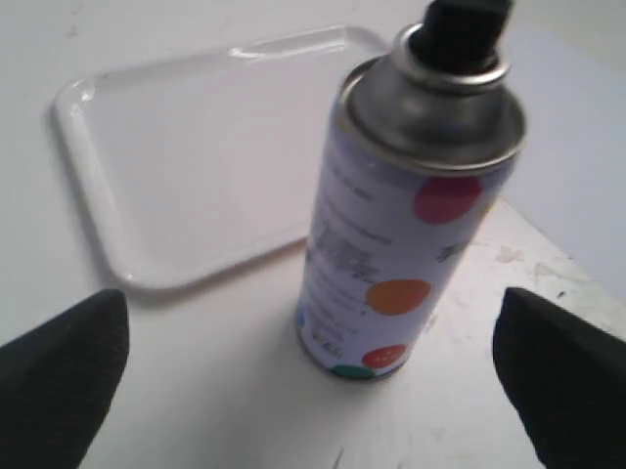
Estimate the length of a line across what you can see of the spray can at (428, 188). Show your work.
Actual size ≈ 5.4 cm
Edges: (321, 170), (494, 200)
Apparent size = √((494 - 321)² + (200 - 170)²) = 176 px
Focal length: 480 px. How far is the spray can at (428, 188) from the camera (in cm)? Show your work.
Depth = focal length × actual size / apparent size = 480 × 5.4 / 176 = 14.7 cm
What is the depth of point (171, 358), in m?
0.222
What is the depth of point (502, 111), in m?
0.136
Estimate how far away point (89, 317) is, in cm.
9.0
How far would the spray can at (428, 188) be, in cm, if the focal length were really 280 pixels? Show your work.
Depth = focal length × actual size / apparent size = 280 × 5.4 / 176 = 8.6 cm
